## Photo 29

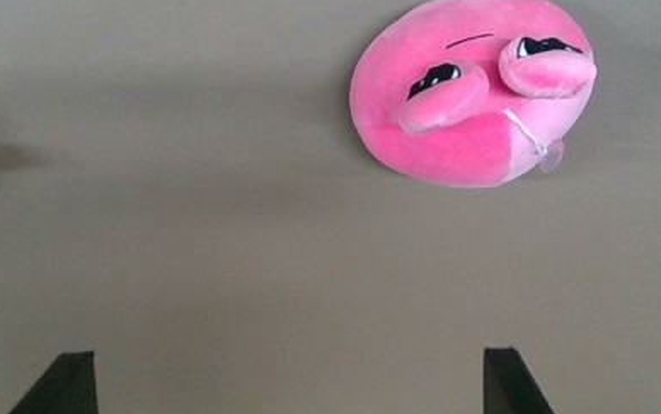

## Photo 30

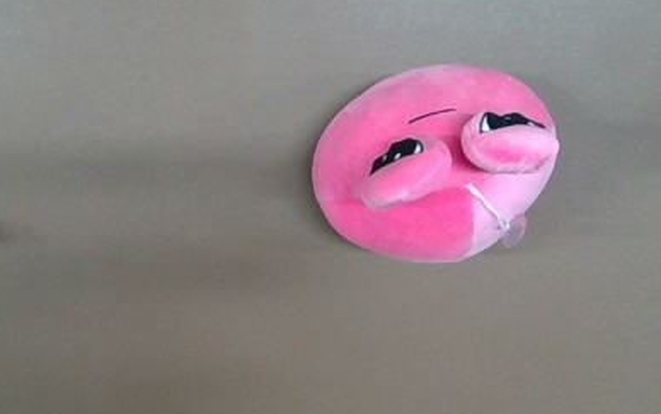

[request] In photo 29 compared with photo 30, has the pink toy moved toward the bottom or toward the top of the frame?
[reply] toward the top
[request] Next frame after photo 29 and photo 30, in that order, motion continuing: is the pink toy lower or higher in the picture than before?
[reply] lower
